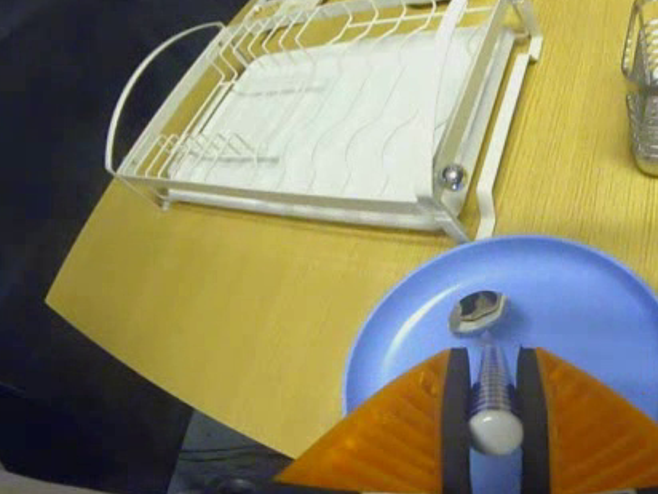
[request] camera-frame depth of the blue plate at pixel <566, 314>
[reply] 10.2 in.
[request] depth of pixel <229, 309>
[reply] 17.2 in.
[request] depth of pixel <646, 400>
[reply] 8.2 in.
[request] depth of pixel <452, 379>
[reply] 5.2 in.
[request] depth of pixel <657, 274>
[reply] 10.0 in.
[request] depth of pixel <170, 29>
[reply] 40.7 in.
